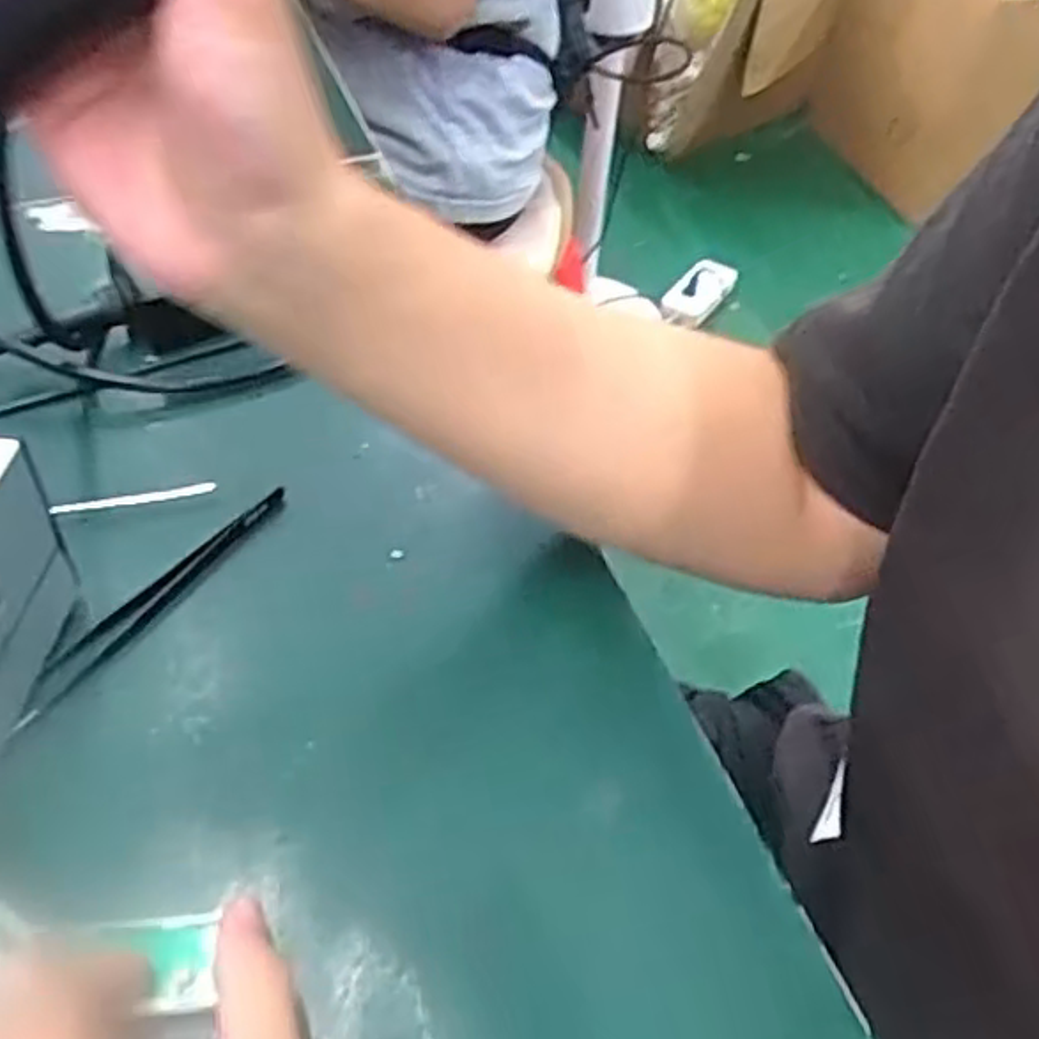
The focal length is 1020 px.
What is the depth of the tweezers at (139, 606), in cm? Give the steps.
Edges: (18, 721), (285, 499)
Physical size across the line of sight ≈ 12.9 cm
Apparent size = √((285 − 18)² + (721 − 499)²) = 347 px
Depth = focal length × physical size / apparent size = 1020 × 12.9 / 347 = 37.9 cm
